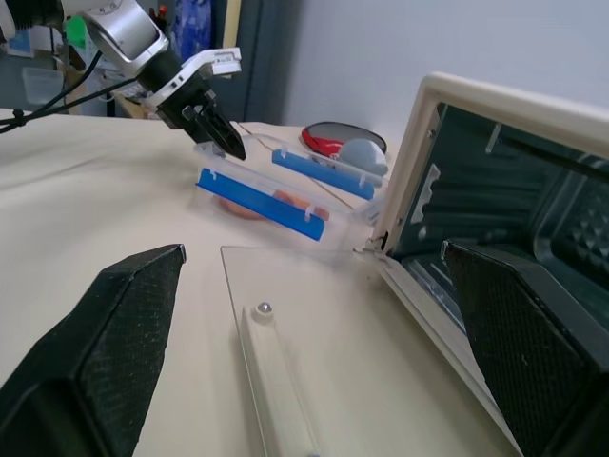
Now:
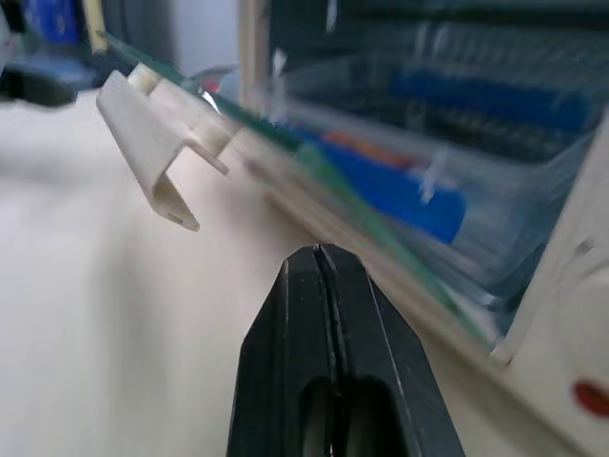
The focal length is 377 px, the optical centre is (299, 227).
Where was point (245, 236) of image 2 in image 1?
[366, 324]
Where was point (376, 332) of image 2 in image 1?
on the gripper
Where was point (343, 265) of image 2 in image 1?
on the gripper
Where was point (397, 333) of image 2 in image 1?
on the gripper
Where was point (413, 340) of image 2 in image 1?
on the gripper
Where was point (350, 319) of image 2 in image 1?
on the gripper
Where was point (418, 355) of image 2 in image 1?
on the gripper
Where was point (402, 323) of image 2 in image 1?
on the gripper
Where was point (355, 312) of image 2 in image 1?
on the gripper
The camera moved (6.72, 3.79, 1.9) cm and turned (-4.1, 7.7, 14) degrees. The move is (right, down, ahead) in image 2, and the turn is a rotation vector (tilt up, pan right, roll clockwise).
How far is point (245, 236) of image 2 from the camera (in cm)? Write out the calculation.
Match in image 1: (366, 324)
Lens distortion: small
Corrected for the turn = (366, 324) rotated by (4.1, -7.7, -14) degrees = (332, 282)
Disparity in x = 332 − 245 = 87 px
Pixels from centre = 332 − 299 = 33 px
Depth = (focal length × move right − pixels from centre × move ahead) ÷ disparity = (377 × 6.72 − 33 × 1.9) ÷ 87 = (2533.44 − 62.7) ÷ 87 = 2470.74 ÷ 87 = 28.4 cm
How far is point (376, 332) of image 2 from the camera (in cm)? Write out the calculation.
Match in image 1: it moves with the camera, so can't triangulate
Depth ≈ 6.3 cm
